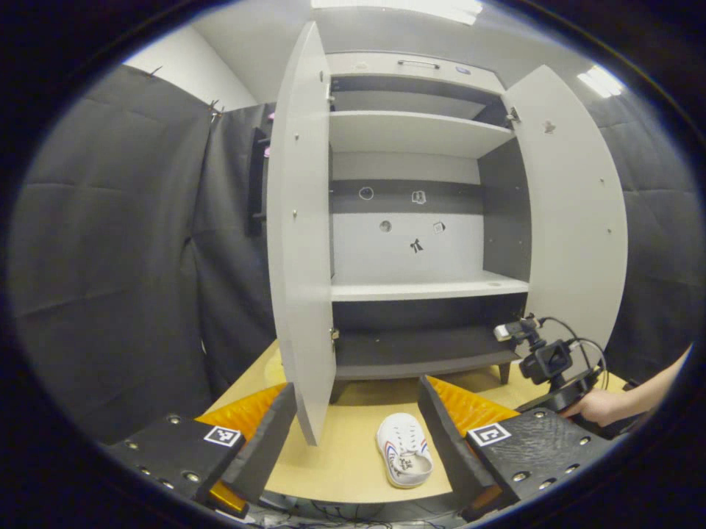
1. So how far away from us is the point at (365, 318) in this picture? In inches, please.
27.4
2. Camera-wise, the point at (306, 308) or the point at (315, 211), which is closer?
point at (306, 308)
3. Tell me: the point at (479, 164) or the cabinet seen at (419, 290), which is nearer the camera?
cabinet seen at (419, 290)
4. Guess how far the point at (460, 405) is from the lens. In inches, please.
4.0
